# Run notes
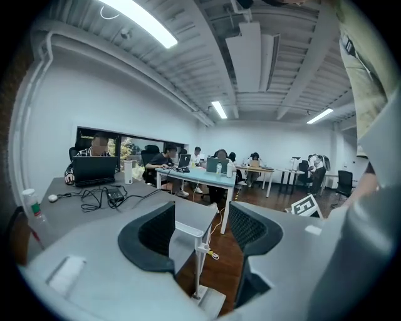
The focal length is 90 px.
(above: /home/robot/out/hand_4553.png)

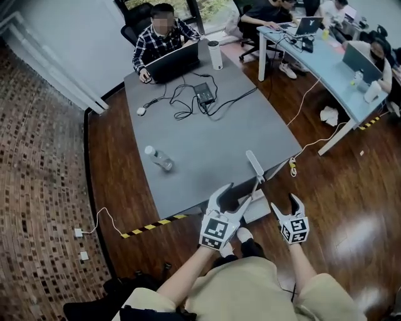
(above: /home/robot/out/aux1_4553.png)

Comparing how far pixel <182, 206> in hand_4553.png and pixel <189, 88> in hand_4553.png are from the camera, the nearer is pixel <182, 206> in hand_4553.png.
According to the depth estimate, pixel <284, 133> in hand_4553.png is 2.92 metres from the camera.
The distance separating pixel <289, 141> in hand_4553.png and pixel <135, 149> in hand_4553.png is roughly 5.17 metres.
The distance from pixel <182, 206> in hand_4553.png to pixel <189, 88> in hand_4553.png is 3.05 metres.
